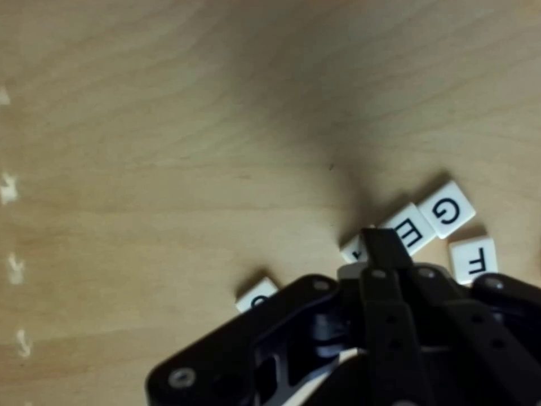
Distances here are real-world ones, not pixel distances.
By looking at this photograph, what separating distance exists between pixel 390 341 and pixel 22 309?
0.168 m

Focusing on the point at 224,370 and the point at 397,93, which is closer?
the point at 224,370

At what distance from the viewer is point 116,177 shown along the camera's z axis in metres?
0.177

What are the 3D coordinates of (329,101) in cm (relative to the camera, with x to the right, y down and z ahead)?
(2.4, -4.1, 16.7)

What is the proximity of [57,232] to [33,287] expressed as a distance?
2.8 centimetres

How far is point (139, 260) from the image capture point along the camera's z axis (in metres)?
0.184

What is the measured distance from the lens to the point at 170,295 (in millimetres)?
186

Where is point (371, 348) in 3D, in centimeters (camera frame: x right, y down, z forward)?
(2.1, 3.1, 8.6)

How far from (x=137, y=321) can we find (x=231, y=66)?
118 mm

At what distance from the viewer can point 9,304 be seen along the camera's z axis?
18.9 cm

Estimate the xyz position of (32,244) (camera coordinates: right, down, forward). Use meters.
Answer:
(-0.099, 0.017, 0.184)

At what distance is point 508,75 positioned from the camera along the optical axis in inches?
6.35

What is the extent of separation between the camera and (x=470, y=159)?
0.554 ft

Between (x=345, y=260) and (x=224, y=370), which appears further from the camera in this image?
(x=345, y=260)

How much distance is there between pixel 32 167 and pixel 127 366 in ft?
0.313

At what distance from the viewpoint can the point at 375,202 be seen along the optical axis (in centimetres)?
17.4

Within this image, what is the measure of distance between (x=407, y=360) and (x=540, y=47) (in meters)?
0.147

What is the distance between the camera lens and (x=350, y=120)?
0.551ft

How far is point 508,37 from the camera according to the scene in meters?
0.159

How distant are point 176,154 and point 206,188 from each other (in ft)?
0.060
